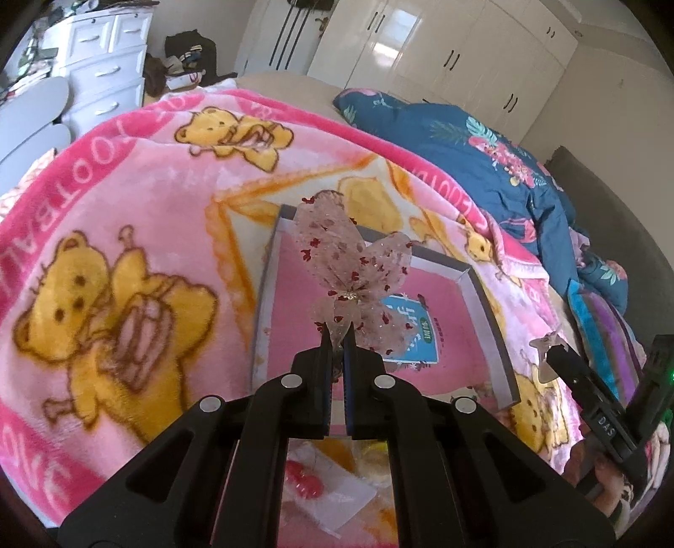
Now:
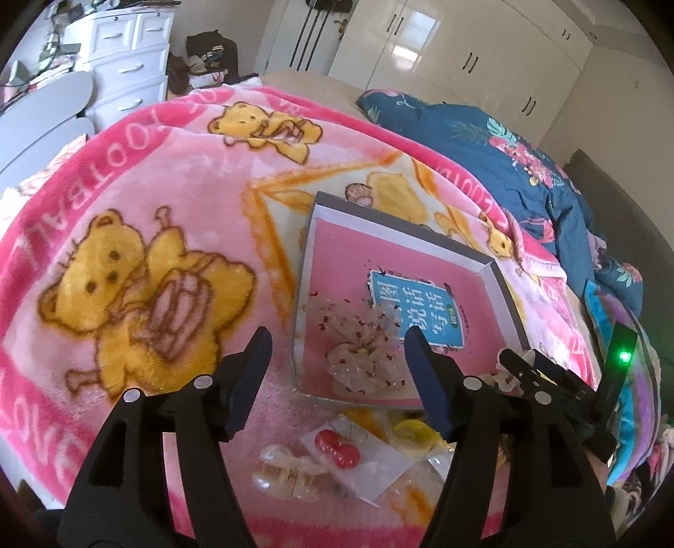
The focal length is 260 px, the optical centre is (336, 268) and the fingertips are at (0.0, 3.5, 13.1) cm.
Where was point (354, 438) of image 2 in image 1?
[318, 467]
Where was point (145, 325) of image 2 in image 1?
[110, 355]
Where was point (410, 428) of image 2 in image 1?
[380, 452]
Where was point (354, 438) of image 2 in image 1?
[318, 468]
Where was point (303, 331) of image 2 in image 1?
[266, 357]
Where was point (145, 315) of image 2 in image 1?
[111, 344]
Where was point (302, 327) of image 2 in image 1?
[264, 352]
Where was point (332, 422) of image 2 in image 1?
[296, 450]
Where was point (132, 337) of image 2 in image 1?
[99, 367]
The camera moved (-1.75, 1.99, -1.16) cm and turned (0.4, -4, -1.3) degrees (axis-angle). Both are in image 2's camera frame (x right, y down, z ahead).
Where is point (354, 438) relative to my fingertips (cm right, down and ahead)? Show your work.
In image 1: (318, 467)
Lens distortion: too large to triangulate
Depth by eye ≈ 14.2 cm
Right of the camera ≈ 1.2 cm
Down from the camera ≈ 11.0 cm
Offset = (right, down, depth) - fingertips = (1.2, 11.0, 14.2) - (0.0, 3.5, 13.1) = (1.2, 7.5, 1.1) cm
Is that point where the fingertips would close? no
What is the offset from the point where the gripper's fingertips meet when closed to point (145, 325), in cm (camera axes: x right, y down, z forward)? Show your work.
In image 1: (110, 355)
Lens distortion: too large to triangulate
Depth by eye ≈ 15.8 cm
Right of the camera ≈ -14.8 cm
Down from the camera ≈ 4.4 cm
Offset = (right, down, depth) - fingertips = (-14.8, 4.4, 15.8) - (0.0, 3.5, 13.1) = (-14.8, 0.9, 2.7) cm
Is that point where the fingertips would close? no
